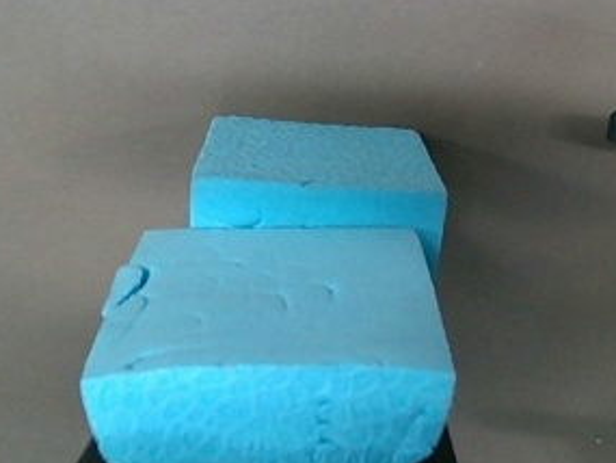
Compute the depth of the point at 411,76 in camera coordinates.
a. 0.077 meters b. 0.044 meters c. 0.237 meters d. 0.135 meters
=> c. 0.237 meters
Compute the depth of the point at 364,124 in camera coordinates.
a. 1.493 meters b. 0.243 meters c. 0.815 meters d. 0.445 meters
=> b. 0.243 meters
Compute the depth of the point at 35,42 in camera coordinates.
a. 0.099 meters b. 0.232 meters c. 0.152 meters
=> b. 0.232 meters
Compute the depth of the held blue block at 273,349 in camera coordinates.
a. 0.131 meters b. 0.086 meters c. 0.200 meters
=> a. 0.131 meters
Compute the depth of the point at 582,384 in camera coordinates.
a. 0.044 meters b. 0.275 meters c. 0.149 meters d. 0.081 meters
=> b. 0.275 meters
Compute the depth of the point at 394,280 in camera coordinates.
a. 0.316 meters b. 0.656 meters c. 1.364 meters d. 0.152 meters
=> d. 0.152 meters
